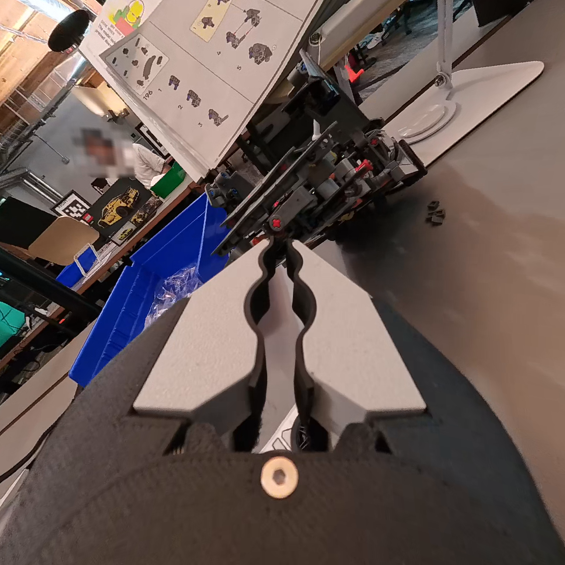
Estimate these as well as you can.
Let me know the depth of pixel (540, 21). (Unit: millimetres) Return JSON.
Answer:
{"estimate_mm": 386}
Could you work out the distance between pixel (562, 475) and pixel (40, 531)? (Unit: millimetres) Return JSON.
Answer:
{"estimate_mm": 200}
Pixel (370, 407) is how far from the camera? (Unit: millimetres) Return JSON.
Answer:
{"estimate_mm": 65}
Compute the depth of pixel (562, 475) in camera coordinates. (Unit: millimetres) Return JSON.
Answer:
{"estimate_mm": 143}
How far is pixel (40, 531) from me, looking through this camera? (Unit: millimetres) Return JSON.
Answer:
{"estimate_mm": 48}
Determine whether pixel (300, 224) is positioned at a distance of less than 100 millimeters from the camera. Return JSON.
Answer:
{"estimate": false}
